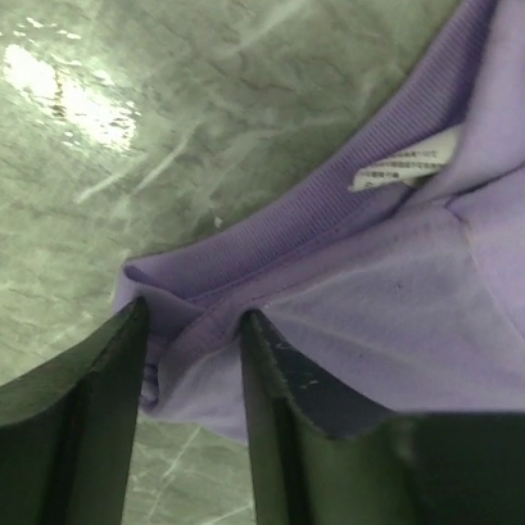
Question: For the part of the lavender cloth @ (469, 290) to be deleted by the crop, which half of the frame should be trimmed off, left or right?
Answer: right

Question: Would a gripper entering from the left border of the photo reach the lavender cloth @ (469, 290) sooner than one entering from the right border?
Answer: no

